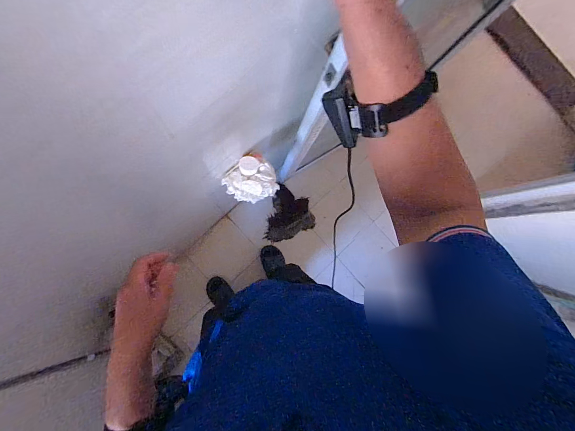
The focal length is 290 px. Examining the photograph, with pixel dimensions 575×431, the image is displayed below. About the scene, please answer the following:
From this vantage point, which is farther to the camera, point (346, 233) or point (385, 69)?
point (346, 233)

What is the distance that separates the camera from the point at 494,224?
3.277ft

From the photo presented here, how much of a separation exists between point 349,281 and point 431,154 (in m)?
1.479

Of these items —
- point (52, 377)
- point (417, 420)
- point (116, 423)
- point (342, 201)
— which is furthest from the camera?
point (342, 201)

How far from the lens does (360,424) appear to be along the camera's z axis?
25.46 inches

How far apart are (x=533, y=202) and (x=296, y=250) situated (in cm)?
118.9

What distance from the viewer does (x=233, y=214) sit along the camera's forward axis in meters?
1.672

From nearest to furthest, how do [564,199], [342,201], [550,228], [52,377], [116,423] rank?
[116,423] < [52,377] < [550,228] < [564,199] < [342,201]

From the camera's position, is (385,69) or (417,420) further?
(417,420)

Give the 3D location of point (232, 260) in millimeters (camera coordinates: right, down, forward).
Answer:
(-314, 260, 1686)

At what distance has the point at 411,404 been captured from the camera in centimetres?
65.9

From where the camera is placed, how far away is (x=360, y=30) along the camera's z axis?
0.263 meters

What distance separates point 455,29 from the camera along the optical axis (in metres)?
0.962

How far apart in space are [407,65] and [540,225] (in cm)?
85.2

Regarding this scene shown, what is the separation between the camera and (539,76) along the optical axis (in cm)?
187.2

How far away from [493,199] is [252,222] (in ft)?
4.442

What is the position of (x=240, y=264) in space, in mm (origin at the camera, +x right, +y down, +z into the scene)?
(-274, 281, 1703)

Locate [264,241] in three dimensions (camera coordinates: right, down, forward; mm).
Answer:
(-136, 153, 1730)

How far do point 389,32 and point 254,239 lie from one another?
152.3 cm

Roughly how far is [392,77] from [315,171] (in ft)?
4.516

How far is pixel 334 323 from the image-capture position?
2.448 ft

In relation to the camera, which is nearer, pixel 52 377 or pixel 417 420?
pixel 52 377

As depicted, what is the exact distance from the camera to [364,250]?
66.32 inches
